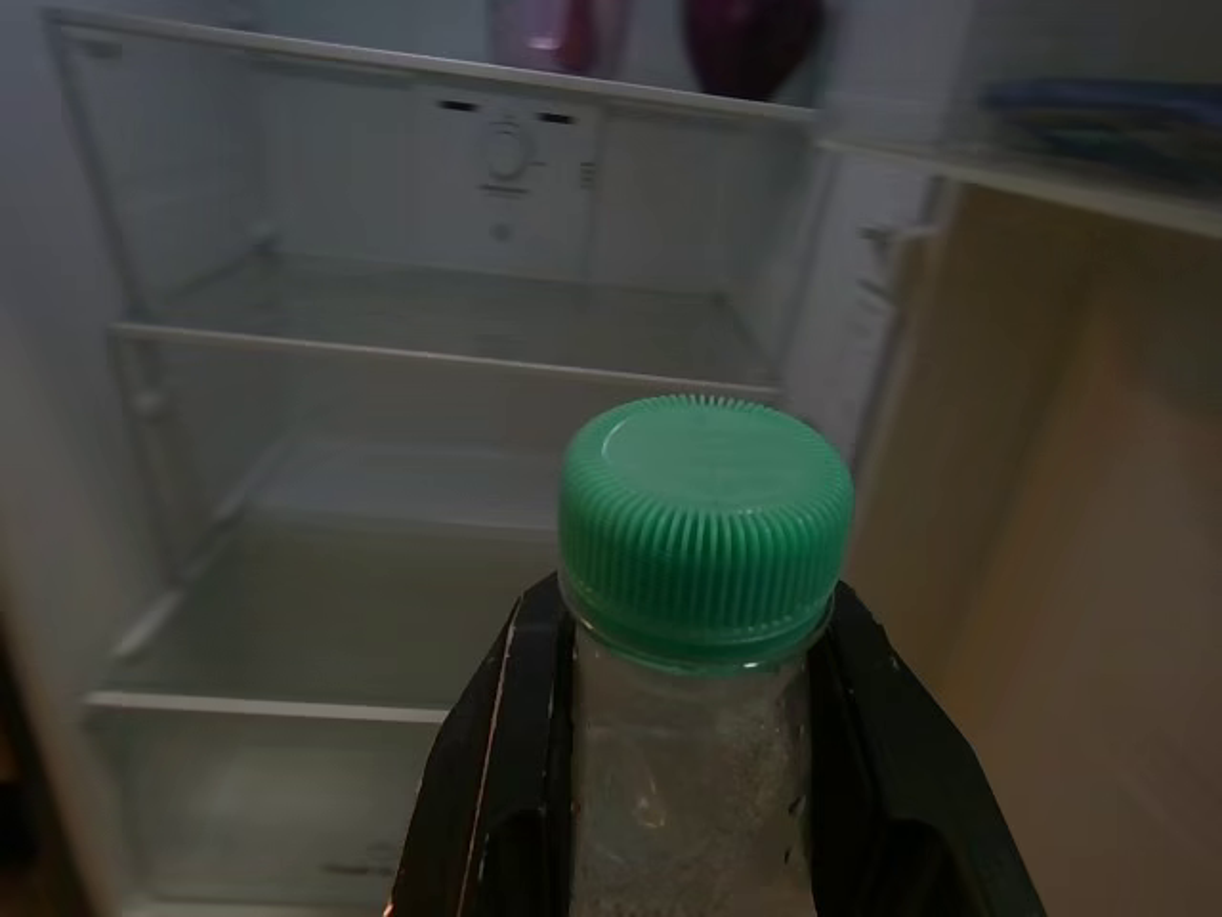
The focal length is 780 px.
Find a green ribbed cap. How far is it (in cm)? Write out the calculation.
Location: (707, 507)
Opposite edges: (560, 520), (844, 543)
Span in pixels = sqrt((844 - 560)^2 + (543 - 520)^2) = 285 px
Physical span: about 2.6 cm
Distance from the camera = focal length * physical span / span in pixels = 780 * 2.6 / 285 = 7.1 cm
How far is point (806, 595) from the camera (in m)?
0.07
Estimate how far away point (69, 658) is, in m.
0.48
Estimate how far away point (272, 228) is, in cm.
69.2
